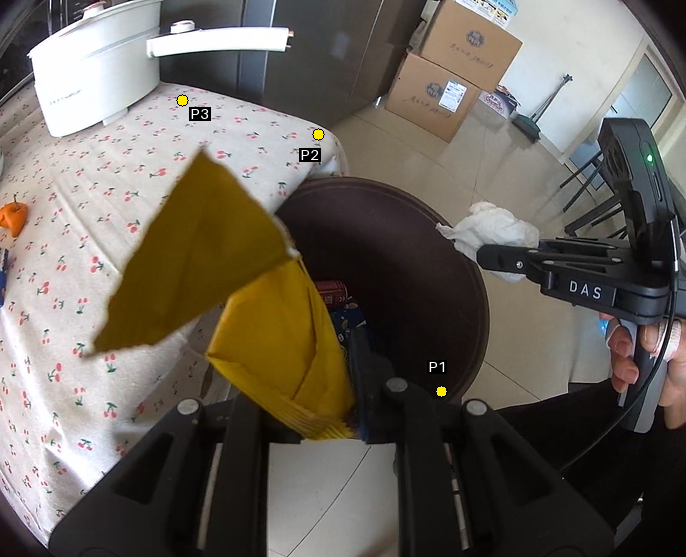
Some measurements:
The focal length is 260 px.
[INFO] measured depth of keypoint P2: 268 mm
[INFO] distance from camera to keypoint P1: 216 mm
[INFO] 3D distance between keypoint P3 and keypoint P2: 218 mm
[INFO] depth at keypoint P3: 274 mm
